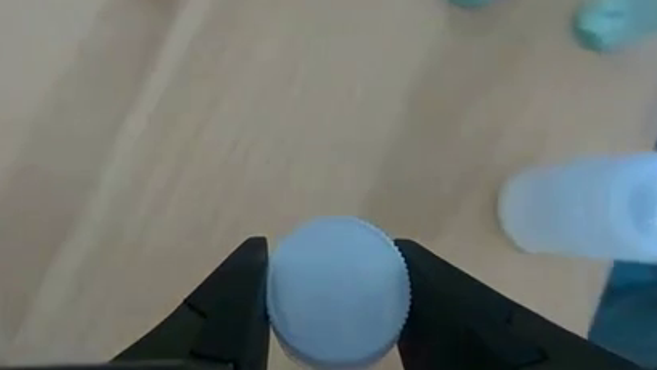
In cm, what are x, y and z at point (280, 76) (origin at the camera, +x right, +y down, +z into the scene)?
(-1.8, -4.0, 19.3)

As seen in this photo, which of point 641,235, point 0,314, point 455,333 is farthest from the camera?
point 0,314

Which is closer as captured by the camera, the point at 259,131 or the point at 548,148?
the point at 259,131

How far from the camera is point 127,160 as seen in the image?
18.0 cm

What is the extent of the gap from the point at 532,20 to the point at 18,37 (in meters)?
0.218

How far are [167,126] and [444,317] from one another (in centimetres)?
13.6

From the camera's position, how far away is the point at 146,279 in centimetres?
17.9

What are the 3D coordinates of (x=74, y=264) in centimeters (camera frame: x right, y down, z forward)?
(-8.8, 2.8, 17.4)

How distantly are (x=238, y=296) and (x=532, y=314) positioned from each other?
42mm

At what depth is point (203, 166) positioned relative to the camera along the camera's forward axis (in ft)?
0.607

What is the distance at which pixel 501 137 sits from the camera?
0.691 ft

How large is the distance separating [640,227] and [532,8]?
106mm

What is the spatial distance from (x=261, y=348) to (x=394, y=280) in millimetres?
28

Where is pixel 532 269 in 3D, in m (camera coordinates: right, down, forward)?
(0.079, 0.033, 0.210)

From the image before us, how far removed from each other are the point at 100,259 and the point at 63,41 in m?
0.106

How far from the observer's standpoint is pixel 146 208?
180 millimetres

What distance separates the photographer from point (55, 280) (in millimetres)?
173

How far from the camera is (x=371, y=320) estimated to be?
0.092 m

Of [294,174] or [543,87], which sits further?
[543,87]

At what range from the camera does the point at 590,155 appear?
218 mm

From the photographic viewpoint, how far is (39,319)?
17.1cm

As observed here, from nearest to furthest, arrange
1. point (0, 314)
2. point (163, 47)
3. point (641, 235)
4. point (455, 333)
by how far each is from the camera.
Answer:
point (455, 333)
point (641, 235)
point (163, 47)
point (0, 314)

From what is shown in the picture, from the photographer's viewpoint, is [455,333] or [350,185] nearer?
[455,333]
